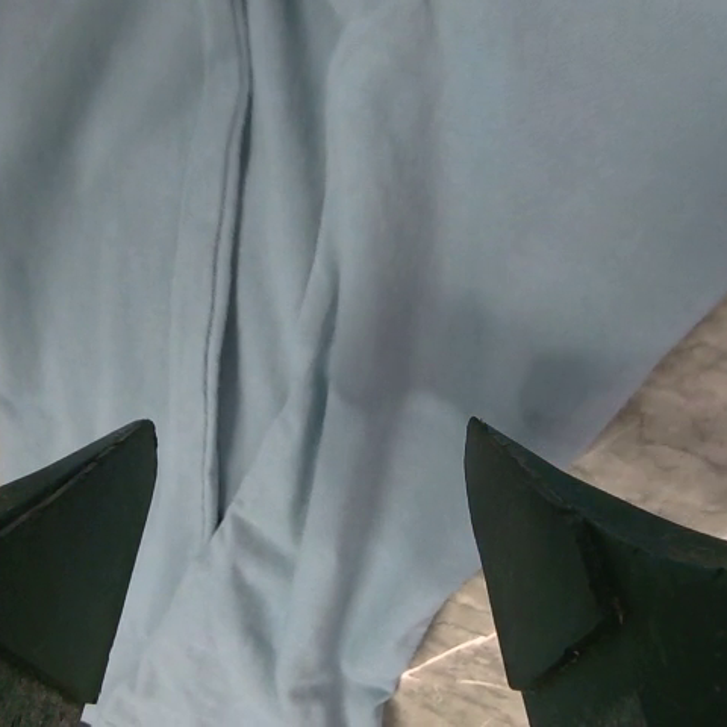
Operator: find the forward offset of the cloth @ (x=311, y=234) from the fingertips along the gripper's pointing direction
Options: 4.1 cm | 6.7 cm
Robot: 6.7 cm
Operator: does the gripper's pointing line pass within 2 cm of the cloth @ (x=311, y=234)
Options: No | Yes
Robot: Yes
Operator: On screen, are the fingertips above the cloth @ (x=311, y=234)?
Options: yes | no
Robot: no
